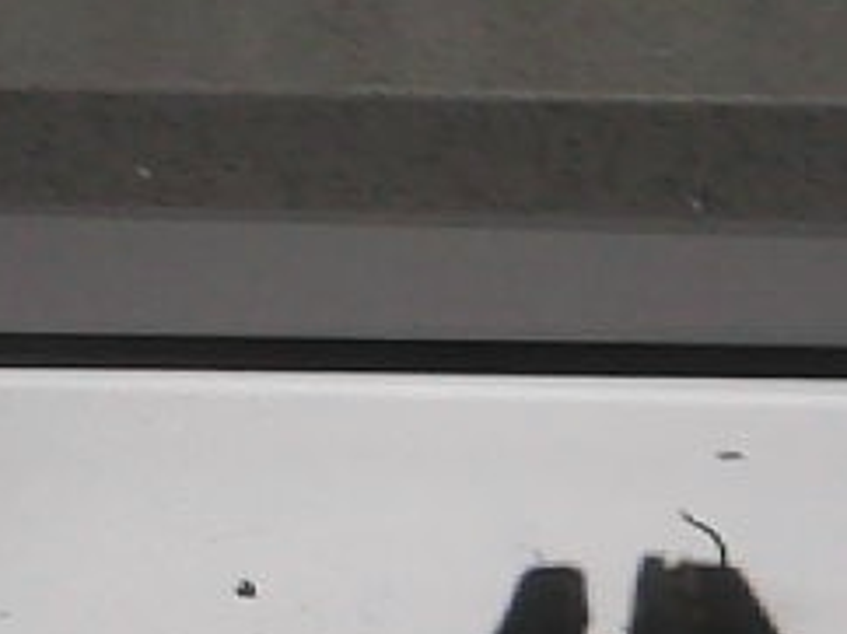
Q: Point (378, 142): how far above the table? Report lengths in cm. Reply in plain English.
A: Its height is 7.8 centimetres.
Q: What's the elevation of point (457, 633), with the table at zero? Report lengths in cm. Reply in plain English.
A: Its height is 0.0 centimetres.
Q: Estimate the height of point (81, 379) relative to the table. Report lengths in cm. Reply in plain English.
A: Its height is 0.0 centimetres.
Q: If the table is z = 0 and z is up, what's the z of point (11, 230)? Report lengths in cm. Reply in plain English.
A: Its height is 4.5 centimetres.
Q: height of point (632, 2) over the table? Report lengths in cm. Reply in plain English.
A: Its height is 9.5 centimetres.
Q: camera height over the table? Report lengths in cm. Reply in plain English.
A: It's 28.1 centimetres up.
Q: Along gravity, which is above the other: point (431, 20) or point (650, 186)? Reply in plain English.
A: Point (431, 20) is higher.
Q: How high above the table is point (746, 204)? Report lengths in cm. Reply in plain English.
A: It's 6.1 centimetres up.
